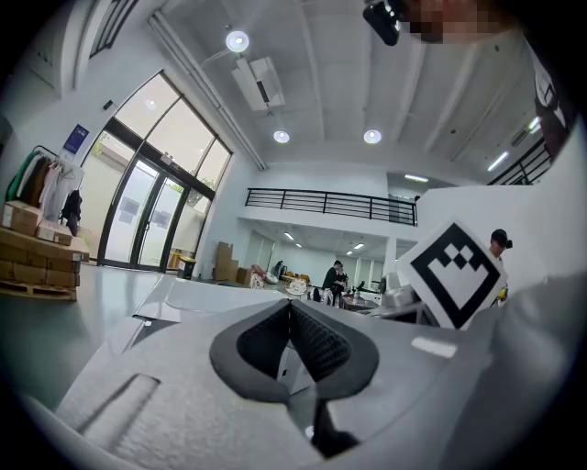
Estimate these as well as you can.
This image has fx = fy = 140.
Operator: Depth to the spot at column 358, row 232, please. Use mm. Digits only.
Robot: 3751
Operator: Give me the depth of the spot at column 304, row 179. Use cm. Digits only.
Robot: 448.1
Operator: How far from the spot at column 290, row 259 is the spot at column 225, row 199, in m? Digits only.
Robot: 3.576
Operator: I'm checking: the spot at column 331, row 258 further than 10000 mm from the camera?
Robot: No.
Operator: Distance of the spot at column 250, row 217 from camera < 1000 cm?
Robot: Yes.
